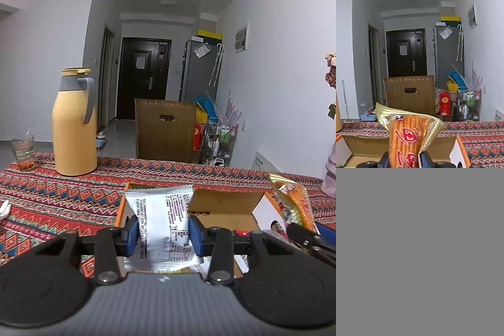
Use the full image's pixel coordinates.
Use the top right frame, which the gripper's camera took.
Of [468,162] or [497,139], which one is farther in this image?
[497,139]

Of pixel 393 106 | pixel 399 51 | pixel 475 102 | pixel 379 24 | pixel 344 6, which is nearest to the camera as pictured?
pixel 393 106

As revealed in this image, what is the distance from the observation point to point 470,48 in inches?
97.48

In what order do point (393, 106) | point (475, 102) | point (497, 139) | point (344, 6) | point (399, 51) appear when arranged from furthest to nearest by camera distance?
point (399, 51) > point (344, 6) > point (475, 102) > point (393, 106) > point (497, 139)

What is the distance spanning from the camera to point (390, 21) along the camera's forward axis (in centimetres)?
464.5

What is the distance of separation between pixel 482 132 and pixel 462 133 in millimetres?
87

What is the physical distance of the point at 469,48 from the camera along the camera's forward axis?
2574 millimetres

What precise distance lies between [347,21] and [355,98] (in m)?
1.47

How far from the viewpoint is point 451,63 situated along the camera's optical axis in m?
3.05

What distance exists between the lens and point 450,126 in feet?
2.06

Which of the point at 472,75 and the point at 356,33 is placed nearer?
the point at 472,75

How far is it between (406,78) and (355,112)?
77.28 inches

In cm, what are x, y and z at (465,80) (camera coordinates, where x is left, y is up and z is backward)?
(-85.1, 8.8, -292.2)

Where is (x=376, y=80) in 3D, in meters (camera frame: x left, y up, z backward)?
(1.092, 0.104, -3.966)

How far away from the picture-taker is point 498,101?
1432 mm

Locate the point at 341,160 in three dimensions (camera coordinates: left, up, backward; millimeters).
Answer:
(209, -195, -346)

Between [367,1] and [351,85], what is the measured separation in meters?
2.15

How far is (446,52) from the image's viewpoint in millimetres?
3031

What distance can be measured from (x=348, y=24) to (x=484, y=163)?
9.781 feet

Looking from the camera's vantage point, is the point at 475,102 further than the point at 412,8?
No

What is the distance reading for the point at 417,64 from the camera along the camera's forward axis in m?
4.91

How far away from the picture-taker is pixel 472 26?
7.422 feet

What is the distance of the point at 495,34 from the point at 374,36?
10.569 feet
